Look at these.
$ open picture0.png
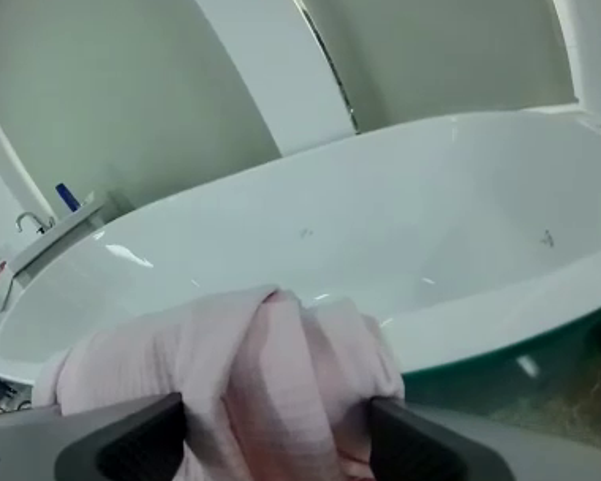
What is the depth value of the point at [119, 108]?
about 77.7 centimeters

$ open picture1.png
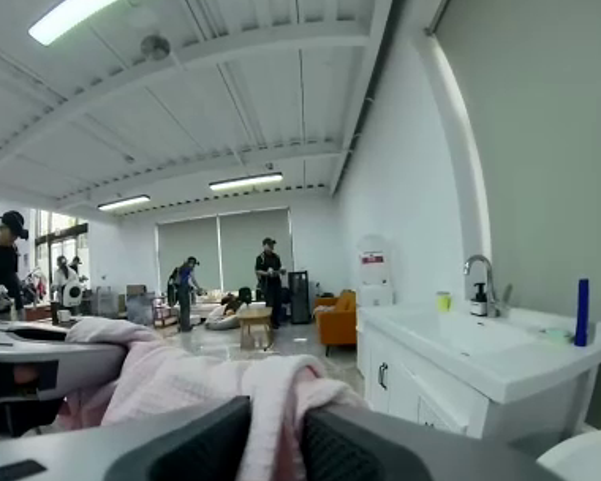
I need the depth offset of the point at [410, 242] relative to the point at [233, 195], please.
about -306.1 centimeters

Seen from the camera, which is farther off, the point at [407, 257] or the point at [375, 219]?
the point at [375, 219]

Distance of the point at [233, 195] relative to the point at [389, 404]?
about 468.3 centimeters

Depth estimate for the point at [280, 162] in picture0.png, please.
about 66.4 centimeters

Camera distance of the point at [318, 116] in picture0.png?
about 62.7 centimeters

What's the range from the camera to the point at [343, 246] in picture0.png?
about 69.5 centimeters

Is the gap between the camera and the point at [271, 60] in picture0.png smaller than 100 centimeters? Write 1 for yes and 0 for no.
1

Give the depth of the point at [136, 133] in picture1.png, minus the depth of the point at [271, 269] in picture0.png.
172.1 centimeters

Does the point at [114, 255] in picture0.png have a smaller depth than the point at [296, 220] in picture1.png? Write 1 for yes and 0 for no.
1

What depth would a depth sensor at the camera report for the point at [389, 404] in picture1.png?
about 83.2 centimeters

